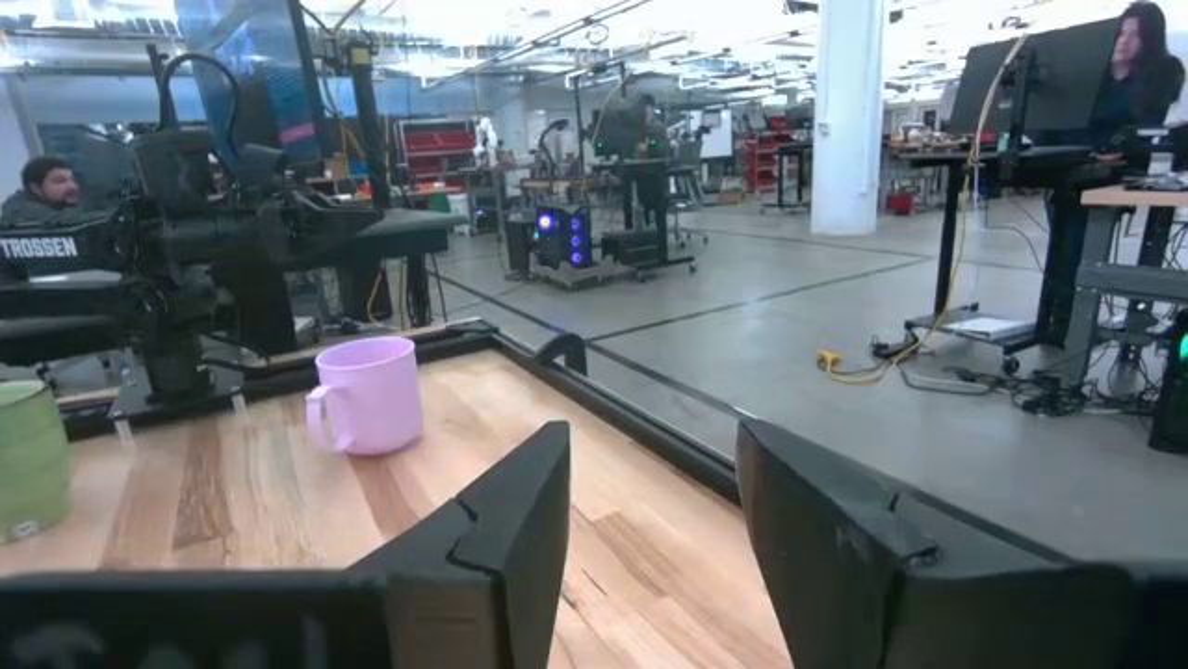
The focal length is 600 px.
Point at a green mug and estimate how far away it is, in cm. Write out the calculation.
Pixel: (34, 448)
Endpoints: (35, 381), (35, 532)
Apparent size = 532 − 381 = 151 px
Actual size ≈ 11.5 cm
Depth = focal length × actual size / apparent size = 600 × 11.5 / 151 = 45.7 cm
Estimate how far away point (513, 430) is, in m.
0.583
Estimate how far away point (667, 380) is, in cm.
292.1
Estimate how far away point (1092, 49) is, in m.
2.396
